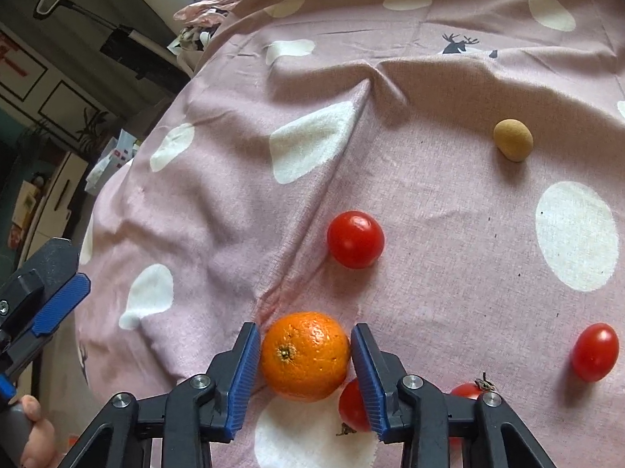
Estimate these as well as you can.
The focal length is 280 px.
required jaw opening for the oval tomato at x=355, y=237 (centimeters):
2.9
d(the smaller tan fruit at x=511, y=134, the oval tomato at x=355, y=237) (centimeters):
11.5
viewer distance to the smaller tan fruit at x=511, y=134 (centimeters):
11.4
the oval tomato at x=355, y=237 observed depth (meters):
0.131
